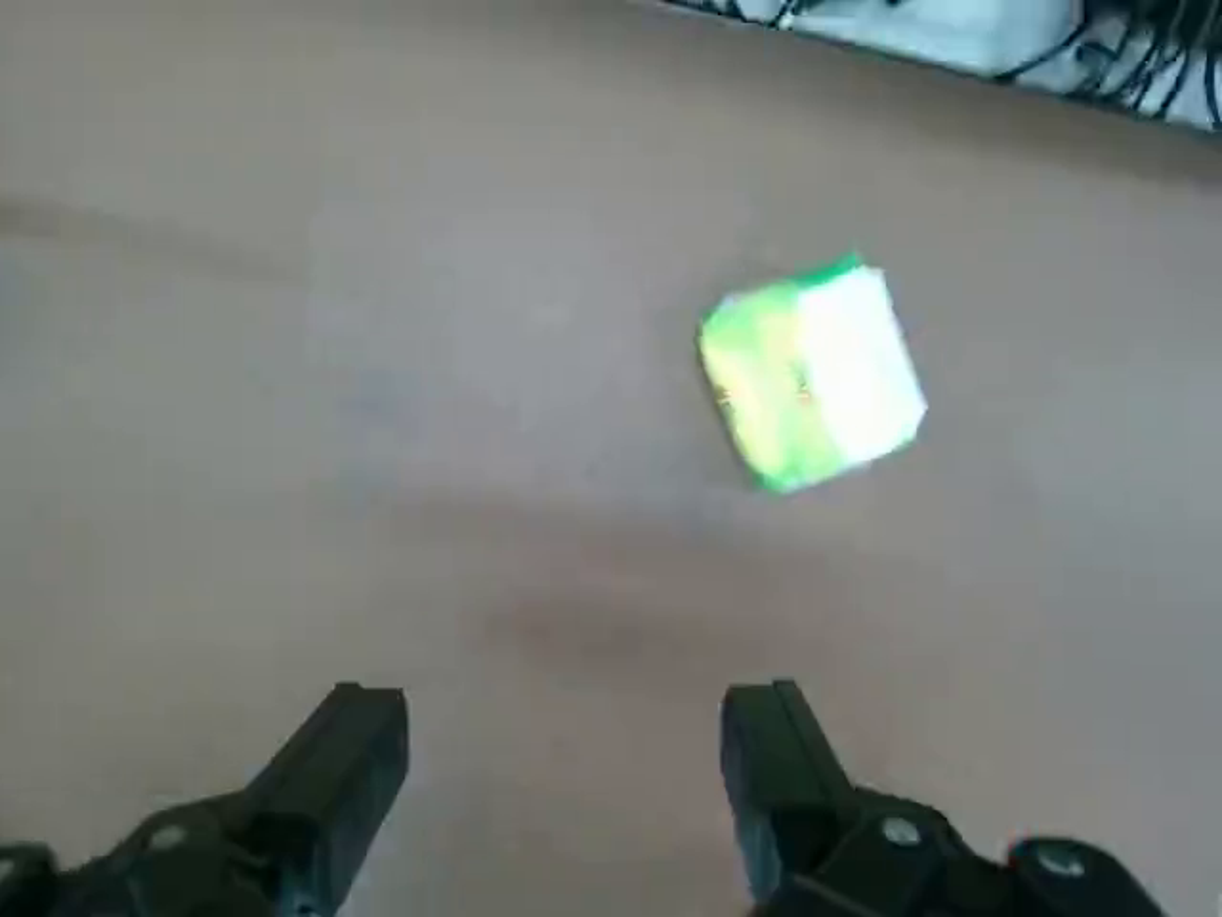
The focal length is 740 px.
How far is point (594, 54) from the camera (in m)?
0.498
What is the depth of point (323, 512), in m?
0.503
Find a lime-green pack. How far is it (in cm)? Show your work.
Location: (814, 377)
Edge pixels: (779, 280), (843, 472)
Apparent size = sqrt((843 - 779)**2 + (472 - 280)**2) = 202 px
Actual size ~ 12.7 cm
Depth = focal length * actual size / apparent size = 740 * 12.7 / 202 = 46.5 cm
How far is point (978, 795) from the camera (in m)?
0.553
